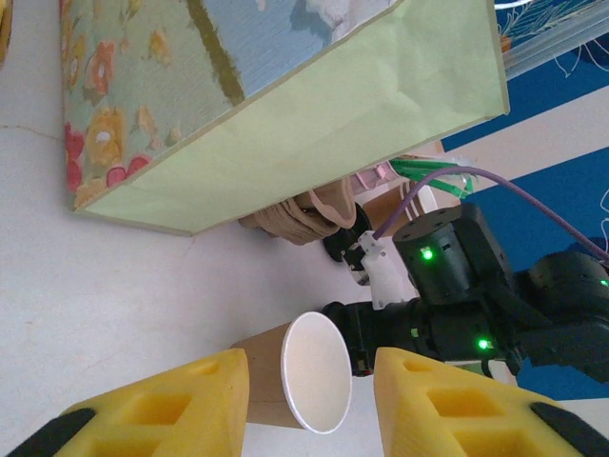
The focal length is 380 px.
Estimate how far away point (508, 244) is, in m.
0.75
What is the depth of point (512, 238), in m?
0.75
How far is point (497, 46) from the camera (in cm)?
18.4
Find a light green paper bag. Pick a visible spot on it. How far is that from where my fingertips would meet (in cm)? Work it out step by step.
Where the fingertips would meet: at (311, 367), depth ≈ 9.4 cm
Light green paper bag: at (417, 75), depth ≈ 19.9 cm
Forward = object depth − fingertip depth = 19.9 − 9.4 = 10.5 cm
Right of the fingertips ≈ 5.8 cm
Down from the fingertips ≈ -11.6 cm
Total distance = √(forward² + right² + down²) = √(10.5² + 5.8² + (-11.6)²) = 16.7 cm
